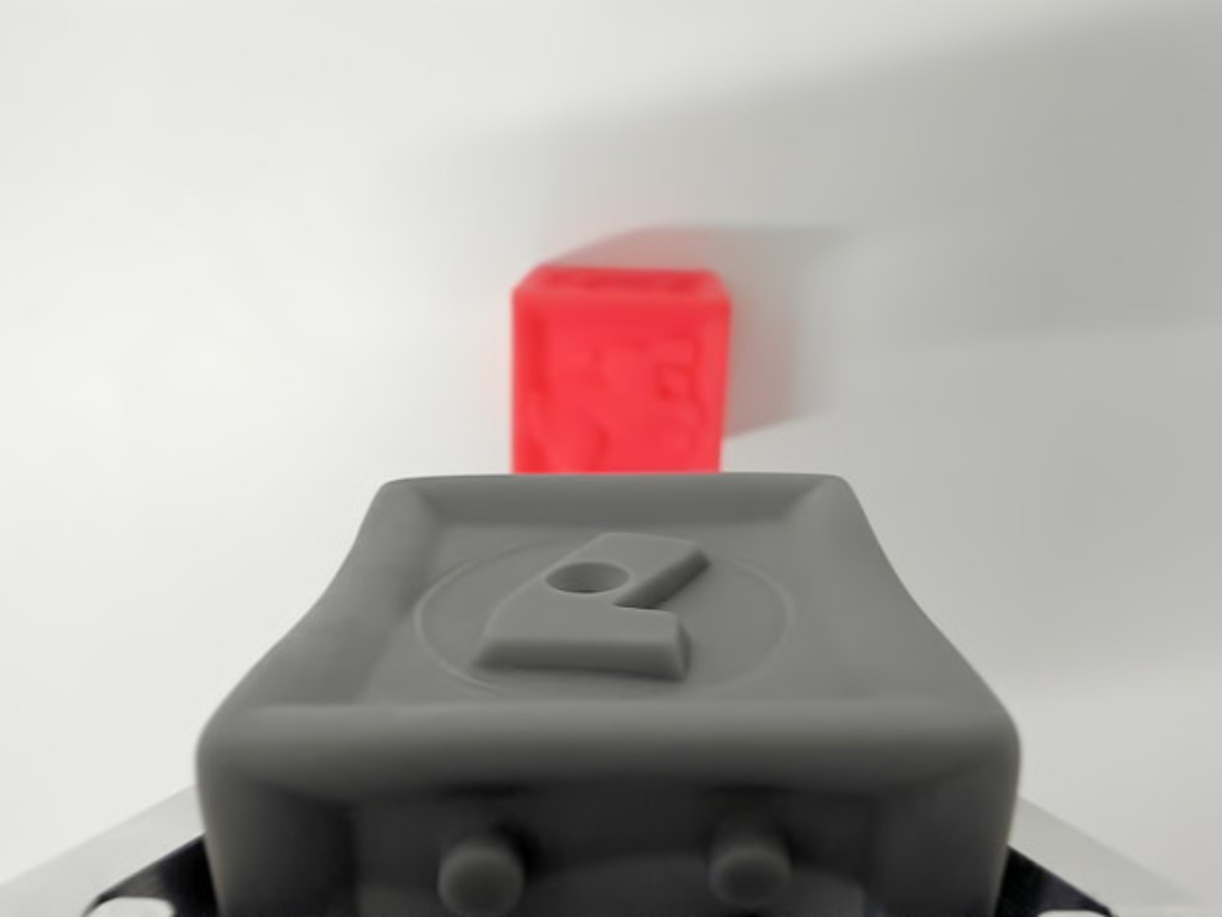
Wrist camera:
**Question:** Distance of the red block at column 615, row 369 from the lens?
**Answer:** 9.5 in or so.

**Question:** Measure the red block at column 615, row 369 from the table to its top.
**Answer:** It's 2.1 in tall.

